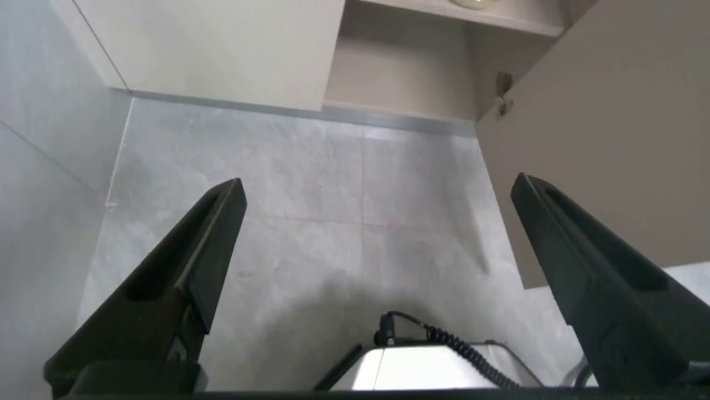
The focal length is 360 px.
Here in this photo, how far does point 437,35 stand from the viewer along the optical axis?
2.948ft

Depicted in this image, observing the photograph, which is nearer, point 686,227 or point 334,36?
point 686,227

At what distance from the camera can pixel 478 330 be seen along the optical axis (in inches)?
32.79

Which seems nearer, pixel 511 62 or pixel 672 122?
pixel 672 122

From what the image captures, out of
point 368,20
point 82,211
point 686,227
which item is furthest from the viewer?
point 368,20

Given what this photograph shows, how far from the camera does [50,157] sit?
1.829 feet

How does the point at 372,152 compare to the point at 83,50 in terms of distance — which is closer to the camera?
the point at 83,50

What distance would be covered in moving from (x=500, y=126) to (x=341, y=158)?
0.376 metres

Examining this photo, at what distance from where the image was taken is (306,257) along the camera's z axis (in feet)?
2.638

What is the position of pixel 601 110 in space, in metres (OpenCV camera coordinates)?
(0.380, -0.149, 0.548)

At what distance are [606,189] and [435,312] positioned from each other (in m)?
0.435

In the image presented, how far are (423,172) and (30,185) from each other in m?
0.780

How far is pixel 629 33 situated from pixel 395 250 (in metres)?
0.576

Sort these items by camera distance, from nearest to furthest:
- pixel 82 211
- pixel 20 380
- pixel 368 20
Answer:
pixel 20 380
pixel 82 211
pixel 368 20

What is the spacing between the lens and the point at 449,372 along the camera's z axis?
0.547 meters

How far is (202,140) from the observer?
2.738 feet

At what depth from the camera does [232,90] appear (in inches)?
28.27

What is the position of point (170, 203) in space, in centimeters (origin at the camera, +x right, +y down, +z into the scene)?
(-40.7, -0.6, 77.9)

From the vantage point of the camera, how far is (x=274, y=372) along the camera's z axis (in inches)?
28.28

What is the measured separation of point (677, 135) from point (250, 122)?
0.800 metres

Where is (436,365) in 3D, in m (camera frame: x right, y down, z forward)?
(0.123, 0.242, 0.548)

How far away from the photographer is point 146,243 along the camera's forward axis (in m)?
0.740

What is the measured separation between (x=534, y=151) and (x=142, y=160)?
32.63 inches
